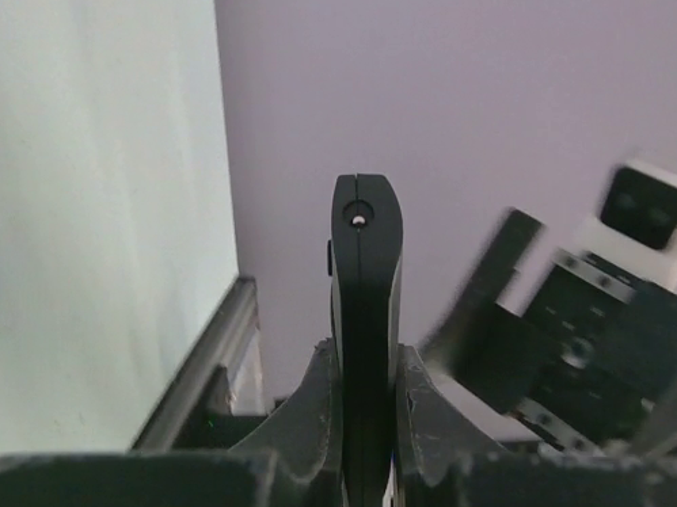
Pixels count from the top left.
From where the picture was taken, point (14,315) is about 24.5 centimeters away.
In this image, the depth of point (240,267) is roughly 77.1 centimeters.
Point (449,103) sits 67.7 centimeters from the camera.
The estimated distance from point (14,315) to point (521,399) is 24.8 centimeters.
